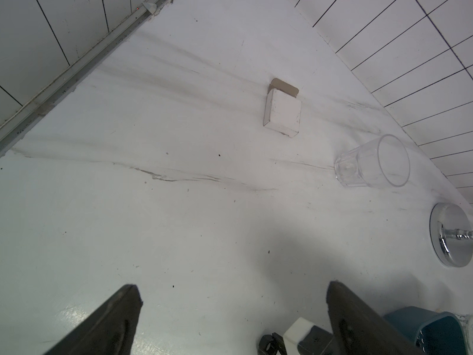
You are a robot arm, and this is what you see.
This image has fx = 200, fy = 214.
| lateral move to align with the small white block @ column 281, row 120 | 10 centimeters to the right |
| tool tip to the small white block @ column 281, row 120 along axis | 28 centimeters |
